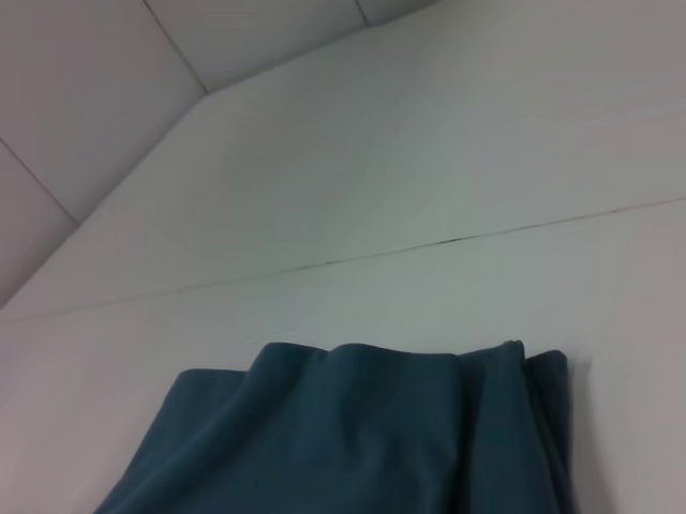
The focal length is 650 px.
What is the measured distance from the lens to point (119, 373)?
58.7cm

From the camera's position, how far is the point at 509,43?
0.713 metres

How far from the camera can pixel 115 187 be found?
111.0cm

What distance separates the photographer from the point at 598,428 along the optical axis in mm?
307

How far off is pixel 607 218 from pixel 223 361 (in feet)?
0.985

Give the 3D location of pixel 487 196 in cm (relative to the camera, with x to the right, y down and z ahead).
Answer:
(10.7, -4.9, 50.3)

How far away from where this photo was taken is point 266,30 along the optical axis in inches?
43.99

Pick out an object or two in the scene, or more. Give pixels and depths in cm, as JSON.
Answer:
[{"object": "blue shirt", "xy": [354, 439], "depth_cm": 33.6}]

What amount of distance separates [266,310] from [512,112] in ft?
0.924

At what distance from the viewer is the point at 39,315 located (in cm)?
81.3

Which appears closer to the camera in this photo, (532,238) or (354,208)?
(532,238)

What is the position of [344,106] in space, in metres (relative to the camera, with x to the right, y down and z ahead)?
(-0.006, -0.195, 0.826)

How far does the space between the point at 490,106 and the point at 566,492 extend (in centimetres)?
41.8

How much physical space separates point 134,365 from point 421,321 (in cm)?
29.0

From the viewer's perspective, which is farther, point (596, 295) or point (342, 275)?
point (342, 275)

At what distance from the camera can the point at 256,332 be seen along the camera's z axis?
1.709ft

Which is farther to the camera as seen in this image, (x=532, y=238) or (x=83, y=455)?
(x=83, y=455)

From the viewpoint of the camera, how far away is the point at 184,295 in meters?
0.643
